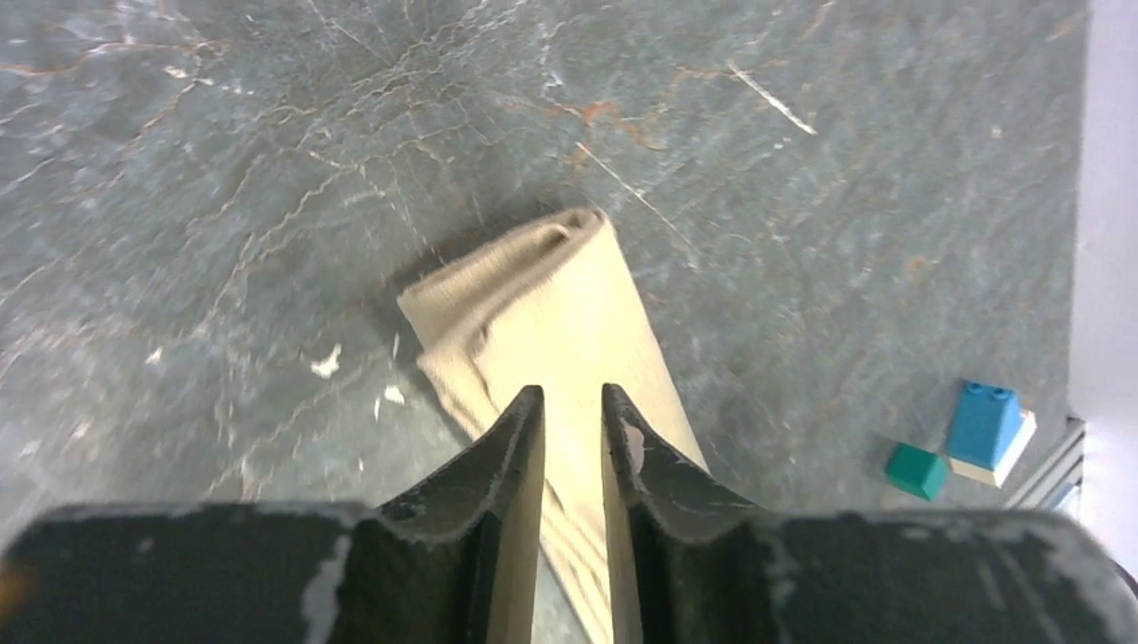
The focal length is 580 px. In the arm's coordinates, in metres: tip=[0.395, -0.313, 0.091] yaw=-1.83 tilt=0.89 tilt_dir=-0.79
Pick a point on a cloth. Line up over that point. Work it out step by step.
Cloth: at (528, 315)
Where the gripper would land: (489, 361)
Error right in the picture ≈ 0.014 m
Error up in the picture ≈ 0.014 m
Picture right, in the arm's axes = (cos(yaw), sin(yaw)) = (cos(-1.83), sin(-1.83)) = (-0.256, -0.967)
Picture up, in the arm's axes = (-sin(yaw), cos(yaw)) = (0.967, -0.256)
Move = error right × picture right + error up × picture up = 0.014 × (-0.256, -0.967) + 0.014 × (0.967, -0.256) = (0.010, -0.017) m
Target = tip + move = (0.395, -0.313) + (0.010, -0.017) = (0.405, -0.330) m
Length of the move = √(0.010² + (-0.017)²) = 0.01972 m
Lined up to begin with (within 0.02 m)? 0.01972 < 0.02, so yes
